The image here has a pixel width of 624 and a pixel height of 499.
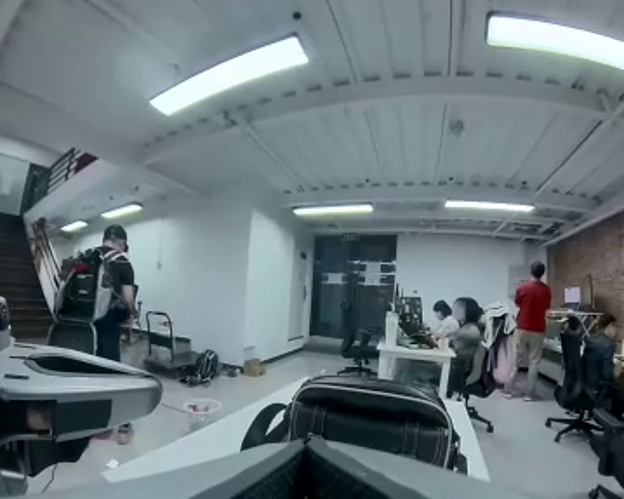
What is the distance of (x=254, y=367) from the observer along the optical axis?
224.7 cm

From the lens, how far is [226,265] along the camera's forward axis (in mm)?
2957

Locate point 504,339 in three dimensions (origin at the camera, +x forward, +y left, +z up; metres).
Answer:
(1.572, -1.425, -0.589)

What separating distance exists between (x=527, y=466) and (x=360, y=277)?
10.162 ft

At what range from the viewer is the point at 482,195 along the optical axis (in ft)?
10.32

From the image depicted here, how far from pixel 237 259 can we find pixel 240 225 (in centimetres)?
41.6

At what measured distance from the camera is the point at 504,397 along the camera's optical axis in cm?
175.9

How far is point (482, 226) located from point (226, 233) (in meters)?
3.56

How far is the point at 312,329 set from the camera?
3714 millimetres

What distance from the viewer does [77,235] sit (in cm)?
370.1

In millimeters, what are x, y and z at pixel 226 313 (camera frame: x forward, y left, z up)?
(2781, 963, -696)

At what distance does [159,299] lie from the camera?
10.095 ft

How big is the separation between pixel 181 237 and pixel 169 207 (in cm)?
50.7

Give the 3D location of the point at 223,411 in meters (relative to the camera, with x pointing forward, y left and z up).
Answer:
(1.485, 0.616, -1.069)

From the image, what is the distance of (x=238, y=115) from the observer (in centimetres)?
238.5

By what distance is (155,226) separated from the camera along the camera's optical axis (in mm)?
3344

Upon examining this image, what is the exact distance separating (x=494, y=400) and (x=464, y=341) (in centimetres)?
75.3

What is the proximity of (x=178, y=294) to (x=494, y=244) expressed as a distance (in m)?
4.51
